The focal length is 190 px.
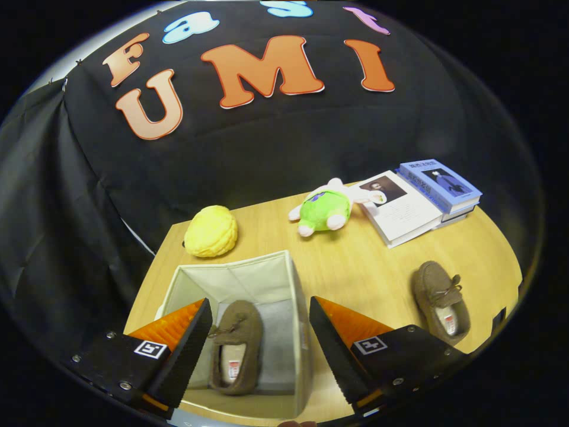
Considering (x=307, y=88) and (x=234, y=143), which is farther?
(x=234, y=143)

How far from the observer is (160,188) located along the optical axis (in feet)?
2.319

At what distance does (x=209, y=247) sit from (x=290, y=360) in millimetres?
355

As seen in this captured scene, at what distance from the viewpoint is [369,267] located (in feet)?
1.221

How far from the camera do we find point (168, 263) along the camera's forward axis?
20.27 inches

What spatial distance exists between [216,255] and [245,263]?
0.253 meters

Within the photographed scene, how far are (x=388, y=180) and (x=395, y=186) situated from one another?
0.042 m

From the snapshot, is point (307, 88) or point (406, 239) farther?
point (307, 88)

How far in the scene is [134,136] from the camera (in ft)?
1.788

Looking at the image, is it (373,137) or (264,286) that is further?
(373,137)

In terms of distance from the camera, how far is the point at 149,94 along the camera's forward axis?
1.472ft

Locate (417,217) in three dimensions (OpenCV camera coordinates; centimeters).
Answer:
(32.3, 0.6, 38.8)

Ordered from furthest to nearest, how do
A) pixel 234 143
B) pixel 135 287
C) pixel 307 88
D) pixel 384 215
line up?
pixel 135 287 → pixel 234 143 → pixel 307 88 → pixel 384 215

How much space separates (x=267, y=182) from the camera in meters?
0.730

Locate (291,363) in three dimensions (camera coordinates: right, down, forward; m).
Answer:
(0.024, 0.275, 0.222)

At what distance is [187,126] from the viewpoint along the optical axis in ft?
1.846

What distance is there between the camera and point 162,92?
0.456 metres

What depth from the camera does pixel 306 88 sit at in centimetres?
51.3

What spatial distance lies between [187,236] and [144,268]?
0.684 metres

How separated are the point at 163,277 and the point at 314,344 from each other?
18.16 inches

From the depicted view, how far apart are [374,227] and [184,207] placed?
0.747m

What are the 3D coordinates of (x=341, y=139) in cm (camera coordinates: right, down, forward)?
(21.1, -30.6, 63.5)

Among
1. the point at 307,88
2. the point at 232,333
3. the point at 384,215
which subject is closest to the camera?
the point at 232,333
